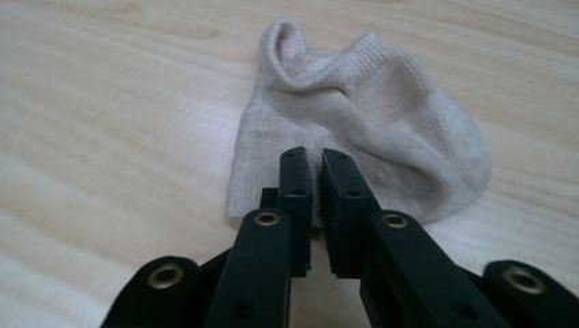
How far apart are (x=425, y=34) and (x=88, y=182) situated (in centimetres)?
16.8

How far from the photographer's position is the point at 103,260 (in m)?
0.107

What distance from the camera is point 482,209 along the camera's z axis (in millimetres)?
113

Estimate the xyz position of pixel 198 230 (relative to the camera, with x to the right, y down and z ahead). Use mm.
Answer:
(-34, 25, 111)

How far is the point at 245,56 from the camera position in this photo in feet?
0.469

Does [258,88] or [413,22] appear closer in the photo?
[258,88]

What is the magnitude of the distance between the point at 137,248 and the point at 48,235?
0.115 ft

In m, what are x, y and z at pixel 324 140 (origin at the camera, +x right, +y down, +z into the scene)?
(0.013, -0.009, 0.107)

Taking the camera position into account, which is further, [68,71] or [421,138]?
[68,71]

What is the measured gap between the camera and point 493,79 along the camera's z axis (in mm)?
137

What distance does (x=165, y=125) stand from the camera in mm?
129

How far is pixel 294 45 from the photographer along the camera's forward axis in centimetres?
12.2

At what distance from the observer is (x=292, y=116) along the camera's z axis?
11.1 centimetres

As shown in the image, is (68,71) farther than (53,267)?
Yes

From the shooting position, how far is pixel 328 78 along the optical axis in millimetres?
104

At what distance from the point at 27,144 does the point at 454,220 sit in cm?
17.4

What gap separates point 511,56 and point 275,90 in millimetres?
119
